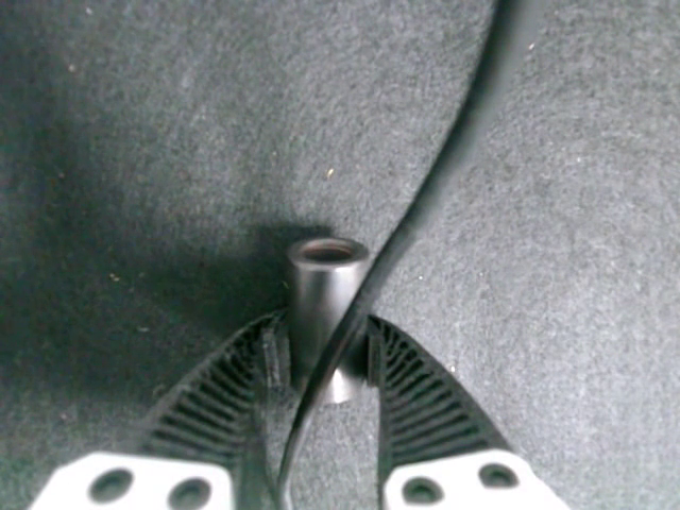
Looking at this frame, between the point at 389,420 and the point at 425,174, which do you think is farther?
the point at 425,174

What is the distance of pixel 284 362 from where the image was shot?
4.52 inches

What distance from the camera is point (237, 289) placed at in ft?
0.400

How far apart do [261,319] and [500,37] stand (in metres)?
0.090

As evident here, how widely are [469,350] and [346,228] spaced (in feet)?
0.151

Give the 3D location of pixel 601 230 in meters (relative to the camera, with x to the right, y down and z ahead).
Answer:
(0.070, -0.005, 0.127)

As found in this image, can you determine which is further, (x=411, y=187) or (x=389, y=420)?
(x=411, y=187)

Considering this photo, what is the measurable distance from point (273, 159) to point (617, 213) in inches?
3.56

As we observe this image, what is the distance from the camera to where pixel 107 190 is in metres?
0.117

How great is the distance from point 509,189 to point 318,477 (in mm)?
91

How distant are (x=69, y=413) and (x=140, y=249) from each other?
0.046 metres

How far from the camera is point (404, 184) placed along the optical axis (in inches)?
4.79

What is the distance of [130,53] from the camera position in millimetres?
113

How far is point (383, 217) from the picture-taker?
4.81 inches

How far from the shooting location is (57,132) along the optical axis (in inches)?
4.50

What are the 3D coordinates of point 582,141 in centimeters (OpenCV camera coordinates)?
(6.4, -2.7, 12.4)

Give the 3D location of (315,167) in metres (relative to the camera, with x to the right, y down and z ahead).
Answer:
(-0.005, -0.020, 0.120)

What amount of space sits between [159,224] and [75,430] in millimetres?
57

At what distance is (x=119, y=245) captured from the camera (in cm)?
11.9

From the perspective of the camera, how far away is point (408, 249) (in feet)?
0.406
